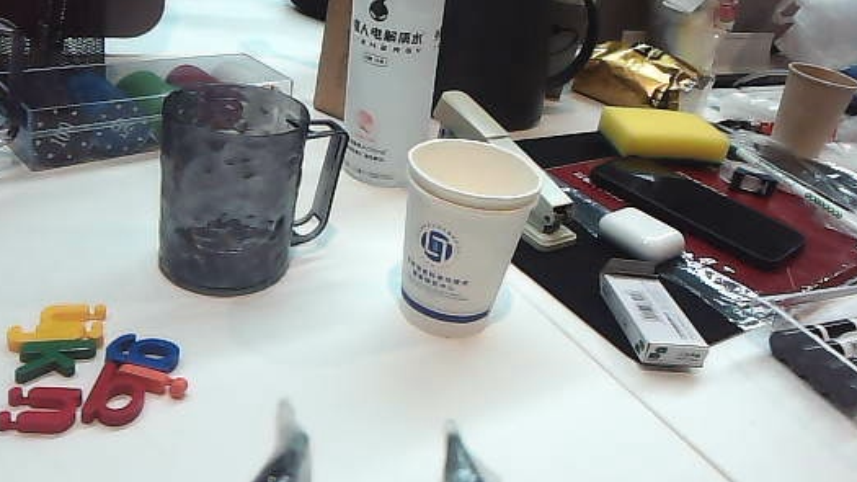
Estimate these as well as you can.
required jaw opening for the grey mug at (232, 188)	100 mm
the paper cup at (469, 234) measured length	107 mm
the paper cup at (469, 234) real width	62 mm
